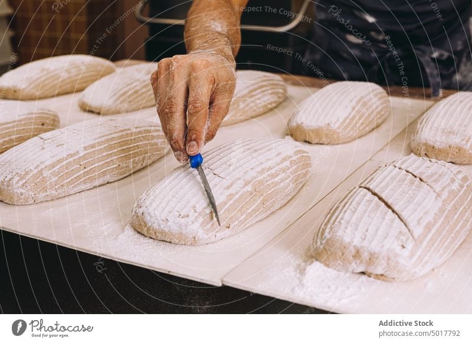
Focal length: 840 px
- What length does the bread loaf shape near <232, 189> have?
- 25.9 centimeters
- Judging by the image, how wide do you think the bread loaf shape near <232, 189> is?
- 11.8 centimeters
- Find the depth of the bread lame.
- 112.2 centimeters
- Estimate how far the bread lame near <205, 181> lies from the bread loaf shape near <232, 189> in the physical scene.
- 4.3 centimeters
